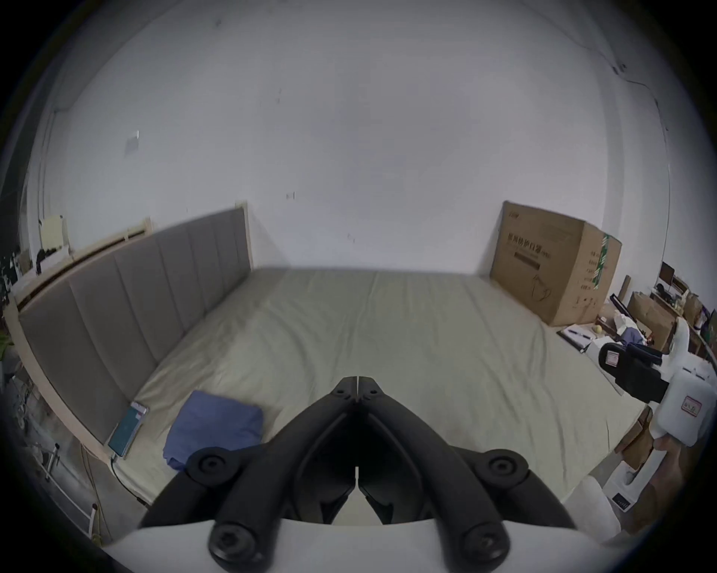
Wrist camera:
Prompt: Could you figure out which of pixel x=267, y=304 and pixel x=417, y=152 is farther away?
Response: Pixel x=417, y=152.

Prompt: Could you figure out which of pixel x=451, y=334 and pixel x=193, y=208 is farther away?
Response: Pixel x=193, y=208.

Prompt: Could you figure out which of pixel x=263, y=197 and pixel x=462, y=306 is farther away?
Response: Pixel x=263, y=197.

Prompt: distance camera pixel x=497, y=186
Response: 100.1 cm.

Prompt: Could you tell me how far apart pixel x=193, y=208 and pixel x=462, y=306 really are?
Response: 158.8 cm.

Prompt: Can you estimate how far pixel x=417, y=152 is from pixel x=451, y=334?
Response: 91.0 cm.

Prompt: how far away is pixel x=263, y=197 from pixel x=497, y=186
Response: 135.2 cm.

